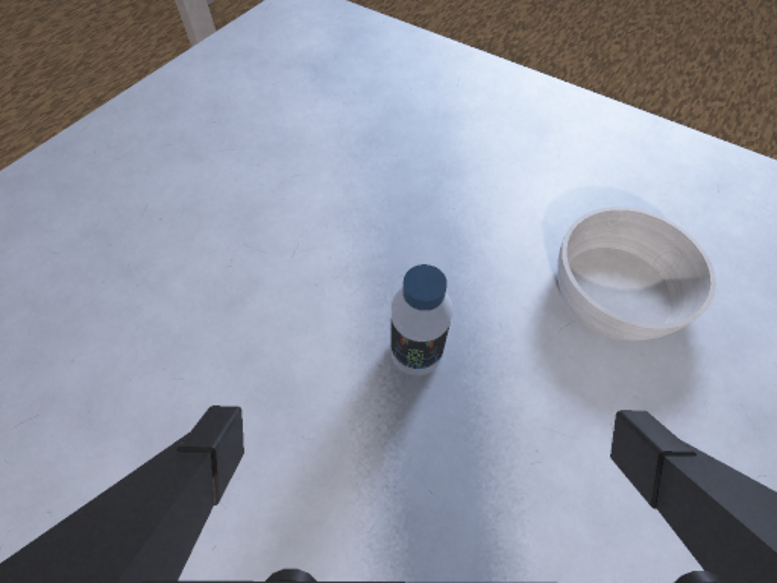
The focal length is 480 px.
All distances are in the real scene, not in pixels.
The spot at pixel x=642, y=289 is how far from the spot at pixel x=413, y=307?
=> 256 mm
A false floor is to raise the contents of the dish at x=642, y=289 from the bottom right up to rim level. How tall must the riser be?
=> 44 mm
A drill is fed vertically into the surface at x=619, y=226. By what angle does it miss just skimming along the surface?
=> 13 degrees
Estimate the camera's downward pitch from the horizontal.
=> 58 degrees
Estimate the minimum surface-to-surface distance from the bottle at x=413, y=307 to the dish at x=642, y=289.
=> 114 mm
